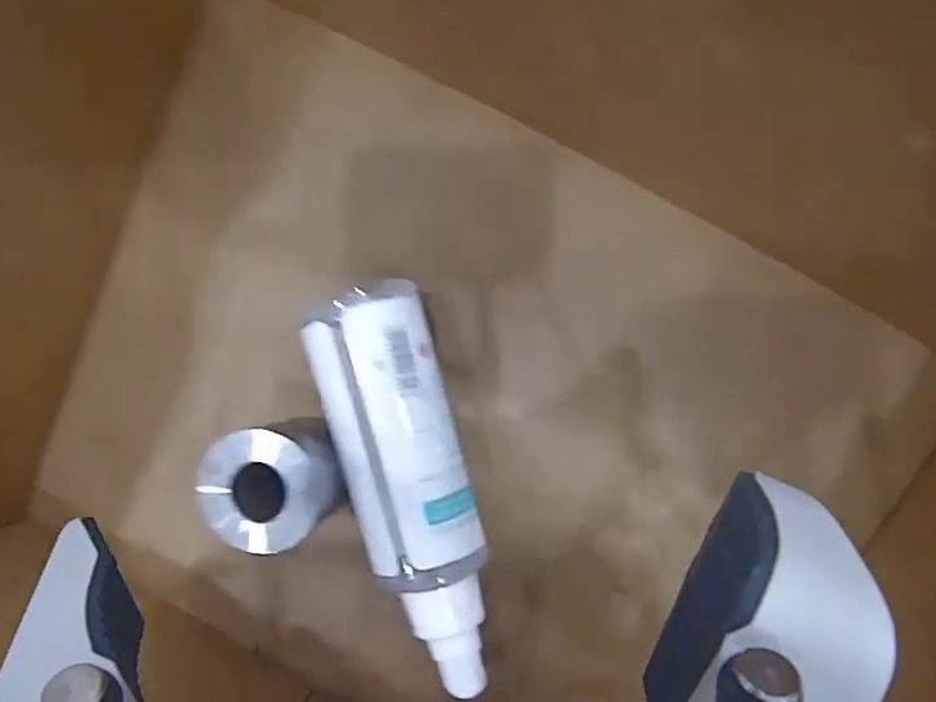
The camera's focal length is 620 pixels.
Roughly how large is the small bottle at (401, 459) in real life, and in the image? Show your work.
Physical size ≈ 14.4 cm
Edge pixels: (353, 290), (469, 698)
Size in pixels = √((469 − 353)² + (698 − 290)²) = 424 px
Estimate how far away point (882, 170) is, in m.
0.12
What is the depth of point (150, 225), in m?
0.23
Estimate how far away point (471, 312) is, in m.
0.22
